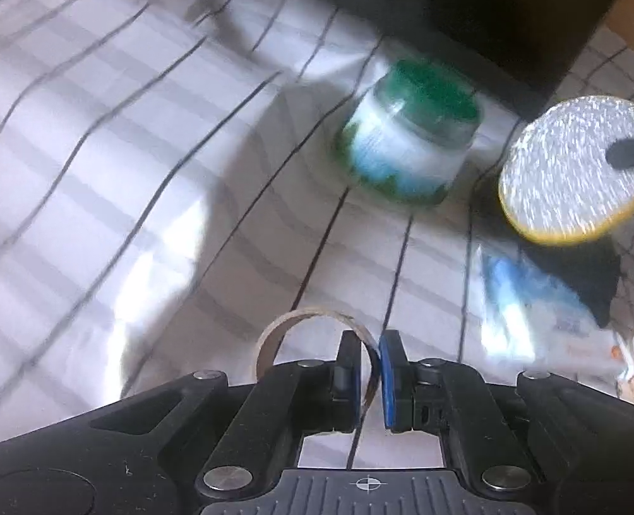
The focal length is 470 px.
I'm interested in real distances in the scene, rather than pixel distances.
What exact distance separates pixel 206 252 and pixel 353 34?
25.6 centimetres

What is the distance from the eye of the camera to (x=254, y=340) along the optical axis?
0.728 ft

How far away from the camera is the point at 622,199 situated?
8.44 inches

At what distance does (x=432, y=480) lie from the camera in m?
0.059

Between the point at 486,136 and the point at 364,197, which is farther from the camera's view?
the point at 486,136

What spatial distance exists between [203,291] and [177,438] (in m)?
0.149

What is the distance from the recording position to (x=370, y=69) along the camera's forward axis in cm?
35.9

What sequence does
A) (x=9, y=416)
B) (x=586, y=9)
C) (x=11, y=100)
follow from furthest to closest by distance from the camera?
1. (x=586, y=9)
2. (x=11, y=100)
3. (x=9, y=416)

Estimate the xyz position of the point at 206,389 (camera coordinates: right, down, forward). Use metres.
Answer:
(-0.021, 0.025, 0.088)

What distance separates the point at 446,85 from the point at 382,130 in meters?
0.056

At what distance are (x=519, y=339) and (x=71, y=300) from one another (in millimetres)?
249

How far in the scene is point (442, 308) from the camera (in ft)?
0.935

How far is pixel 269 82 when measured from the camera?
270 mm

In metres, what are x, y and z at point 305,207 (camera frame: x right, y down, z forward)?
(-0.007, -0.030, 0.288)

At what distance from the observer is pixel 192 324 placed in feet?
0.689

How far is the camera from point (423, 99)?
268 mm

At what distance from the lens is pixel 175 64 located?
25.2 cm

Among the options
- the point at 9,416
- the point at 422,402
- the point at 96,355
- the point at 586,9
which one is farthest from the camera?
the point at 586,9

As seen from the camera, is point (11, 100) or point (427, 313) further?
point (427, 313)

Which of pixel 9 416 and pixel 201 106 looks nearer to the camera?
pixel 9 416

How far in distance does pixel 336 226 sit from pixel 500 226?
6.12 inches

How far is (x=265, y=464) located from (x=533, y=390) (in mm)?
54

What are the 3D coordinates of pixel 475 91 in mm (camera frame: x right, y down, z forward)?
(113, -120, 313)
